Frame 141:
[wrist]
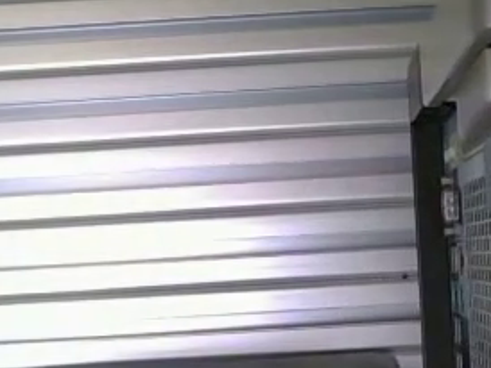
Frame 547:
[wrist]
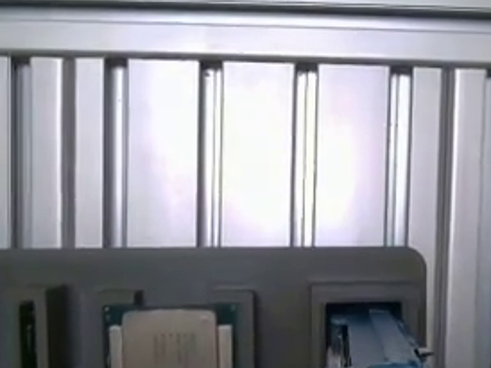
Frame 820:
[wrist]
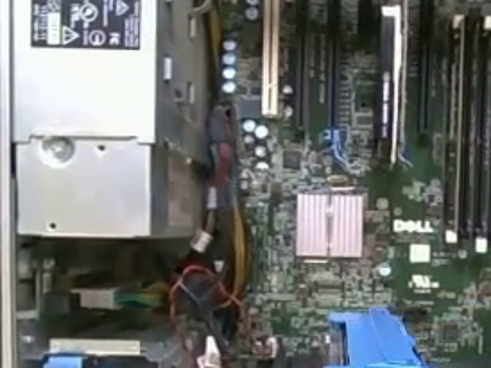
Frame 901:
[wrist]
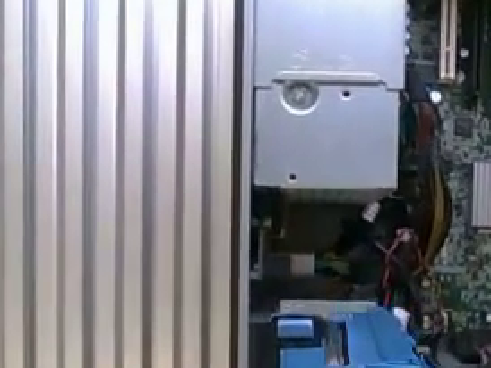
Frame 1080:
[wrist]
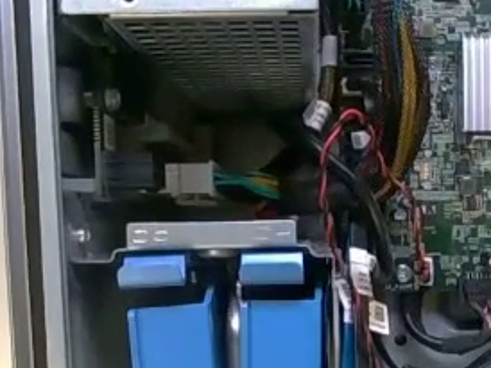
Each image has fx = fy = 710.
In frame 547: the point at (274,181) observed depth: 29.8 cm
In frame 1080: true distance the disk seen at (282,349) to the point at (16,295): 21.0 cm
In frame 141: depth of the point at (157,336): 38.0 cm
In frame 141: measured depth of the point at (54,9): 40.4 cm
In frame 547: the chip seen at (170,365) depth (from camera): 27.6 cm
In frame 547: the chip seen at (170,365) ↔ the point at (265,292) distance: 4.8 cm
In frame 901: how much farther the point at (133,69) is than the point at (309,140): 18.4 cm
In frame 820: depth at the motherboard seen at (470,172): 46.4 cm
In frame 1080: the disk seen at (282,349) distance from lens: 18.4 cm
